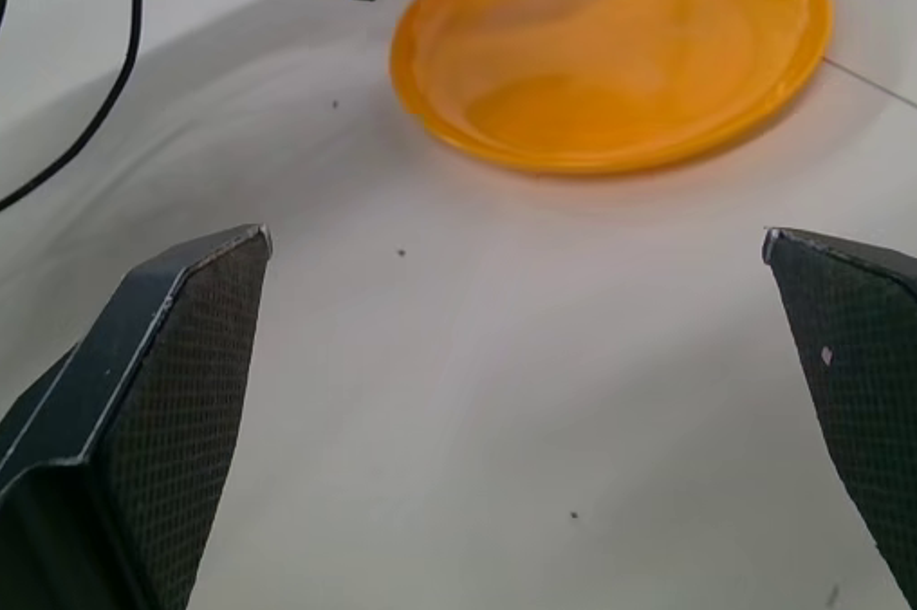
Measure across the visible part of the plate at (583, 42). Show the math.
Physical size ~ 18.5 cm
Edges: (392, 42), (829, 42)
Apparent size = 829 - 392 = 437 px
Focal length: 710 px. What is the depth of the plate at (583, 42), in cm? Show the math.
Distance = focal length * physical size / apparent size = 710 * 18.5 / 437 = 30.1 cm
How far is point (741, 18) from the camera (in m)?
0.32
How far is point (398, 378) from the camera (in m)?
0.24
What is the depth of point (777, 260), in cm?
10.2
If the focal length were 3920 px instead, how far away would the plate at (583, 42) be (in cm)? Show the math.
Distance = focal length * physical size / apparent size = 3920 * 18.5 / 437 = 165.9 cm
